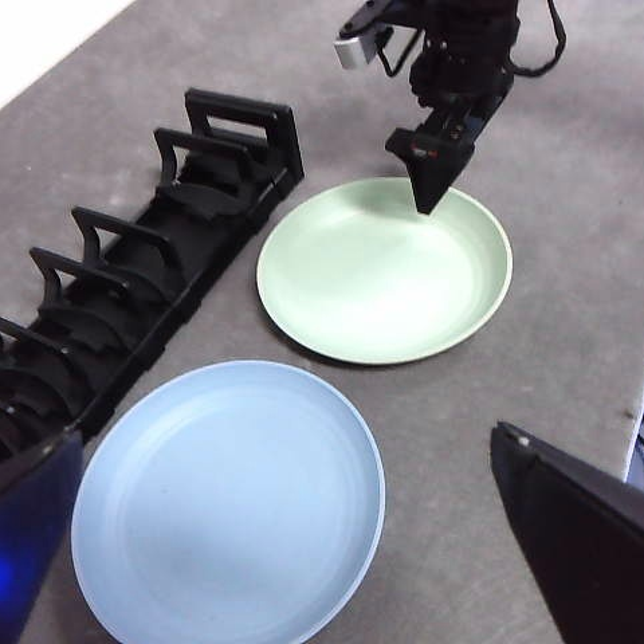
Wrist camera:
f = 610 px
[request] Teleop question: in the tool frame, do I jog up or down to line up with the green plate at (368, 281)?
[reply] Move the gripper down.
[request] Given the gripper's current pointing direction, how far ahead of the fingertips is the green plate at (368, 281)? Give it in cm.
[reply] 36.7 cm ahead.
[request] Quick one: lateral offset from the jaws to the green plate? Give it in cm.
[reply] 6.6 cm to the right, approximately.
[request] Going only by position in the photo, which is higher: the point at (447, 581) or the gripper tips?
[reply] In the photo, the gripper tips appear higher than the point at (447, 581).
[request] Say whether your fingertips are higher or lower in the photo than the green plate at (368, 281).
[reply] The fingertips are lower in the photo.
